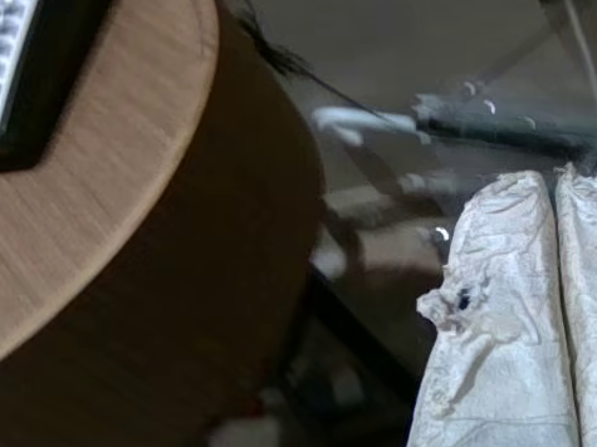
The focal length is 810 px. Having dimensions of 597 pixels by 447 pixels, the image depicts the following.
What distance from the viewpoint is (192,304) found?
1.653 feet

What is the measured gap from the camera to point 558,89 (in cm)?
90.1

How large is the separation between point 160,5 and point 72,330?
0.776 feet

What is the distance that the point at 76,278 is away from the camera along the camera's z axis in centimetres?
45.9

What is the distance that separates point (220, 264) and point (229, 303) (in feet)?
0.09

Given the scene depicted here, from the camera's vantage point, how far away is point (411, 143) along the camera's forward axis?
3.197 feet

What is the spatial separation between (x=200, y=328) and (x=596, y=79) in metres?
0.56

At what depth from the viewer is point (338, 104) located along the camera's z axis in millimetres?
946

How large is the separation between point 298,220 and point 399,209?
556 mm

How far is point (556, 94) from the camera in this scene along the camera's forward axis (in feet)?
2.96

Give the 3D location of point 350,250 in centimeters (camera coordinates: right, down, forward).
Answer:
(7.4, 3.8, 112.9)

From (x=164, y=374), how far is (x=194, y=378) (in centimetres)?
2.2

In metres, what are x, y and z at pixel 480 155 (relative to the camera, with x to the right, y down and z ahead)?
(0.209, -0.079, 0.911)

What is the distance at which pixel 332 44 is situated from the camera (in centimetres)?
88.0

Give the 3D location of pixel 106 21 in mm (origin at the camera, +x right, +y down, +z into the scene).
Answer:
(-125, -137, 594)

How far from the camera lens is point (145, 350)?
494mm

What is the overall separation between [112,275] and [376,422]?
22.73 inches

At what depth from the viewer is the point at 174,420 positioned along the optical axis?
536 mm
